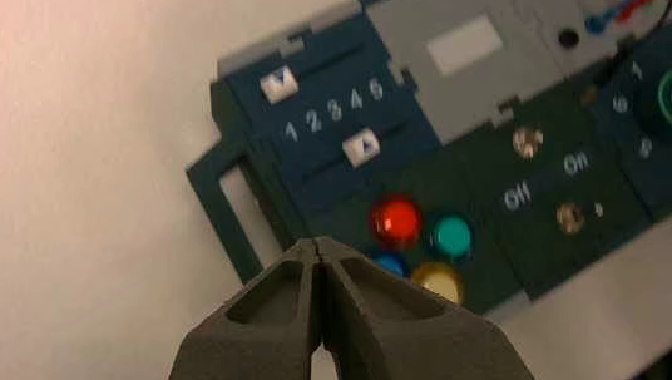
distance the spot at pixel (161, 337) and the spot at pixel (656, 256)
(A) 0.687 metres
(B) 1.220 metres
(C) 0.387 metres
Answer: (C) 0.387 metres
I need to know: is the spot at pixel (364, 167) nearer the camera than the spot at pixel (656, 256) is?
(A) Yes
(B) No
Answer: (A) Yes
how far apart the spot at pixel (465, 110) and the spot at pixel (666, 246)
(A) 0.470 metres
(B) 0.235 metres
Answer: (B) 0.235 metres
What's the distance to the spot at pixel (465, 110) from the camera position?
(A) 0.346 metres
(B) 1.086 metres
(C) 0.507 metres
(D) 0.742 metres
Answer: (A) 0.346 metres
how far between the spot at pixel (364, 167) and the spot at pixel (236, 70)
(A) 0.154 metres
(B) 0.096 metres
Answer: (B) 0.096 metres
How much distance separates the camera from the spot at pixel (666, 246)?
(A) 0.461 metres
(B) 0.106 metres
(C) 0.173 metres
(D) 0.283 metres
Answer: (A) 0.461 metres
Need depth of the spot at pixel (161, 337) from the camera.
(A) 0.640 metres
(B) 1.100 metres
(C) 0.373 metres
(D) 0.217 metres
Answer: (C) 0.373 metres
